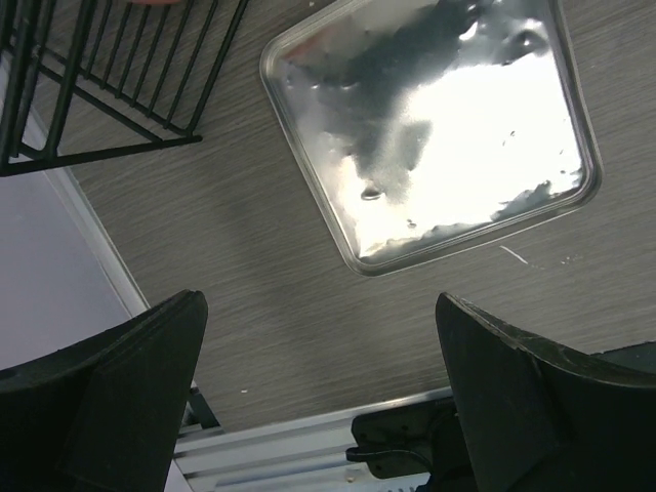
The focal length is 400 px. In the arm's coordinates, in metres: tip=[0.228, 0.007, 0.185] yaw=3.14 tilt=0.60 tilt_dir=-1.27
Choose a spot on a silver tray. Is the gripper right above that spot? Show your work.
Silver tray: pixel (441, 133)
Spot straight below the gripper: (365, 207)
Error right in the image ~ 0.051 m
Error up in the image ~ 0.054 m
Image right, in the arm's axes = (cos(yaw), sin(yaw)) = (cos(3.14), sin(3.14)) = (-1.000, 0.002)
Image up, in the arm's axes = (-sin(yaw), cos(yaw)) = (-0.002, -1.000)
Move = error right * image right + error up * image up = 0.051 * (-1.000, 0.002) + 0.054 * (-0.002, -1.000) = (-0.051, -0.054) m
New position = tip + move = (0.228, 0.007) + (-0.051, -0.054) = (0.177, -0.047) m
Length of the move = sqrt((-0.051)**2 + (-0.054)**2) = 0.074 m
Lined up (within 0.02 m)? 0.074 >= 0.02, so no
